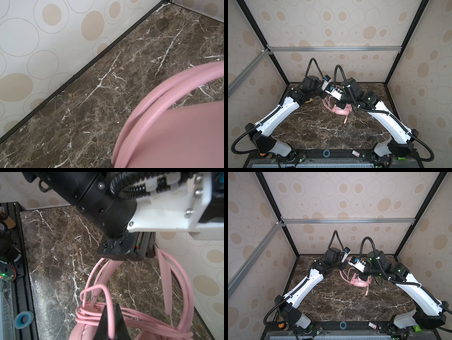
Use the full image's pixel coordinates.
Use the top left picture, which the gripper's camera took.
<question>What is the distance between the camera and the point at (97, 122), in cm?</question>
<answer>That's 45.2 centimeters.</answer>
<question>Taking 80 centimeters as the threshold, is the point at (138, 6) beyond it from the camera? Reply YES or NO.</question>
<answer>NO</answer>
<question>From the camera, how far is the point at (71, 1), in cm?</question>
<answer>The depth is 44.2 centimeters.</answer>
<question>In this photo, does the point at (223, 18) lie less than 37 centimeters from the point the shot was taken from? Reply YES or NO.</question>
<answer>NO</answer>
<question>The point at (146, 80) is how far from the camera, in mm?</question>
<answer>487 millimeters.</answer>
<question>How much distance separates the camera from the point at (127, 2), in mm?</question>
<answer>It's 586 millimeters away.</answer>
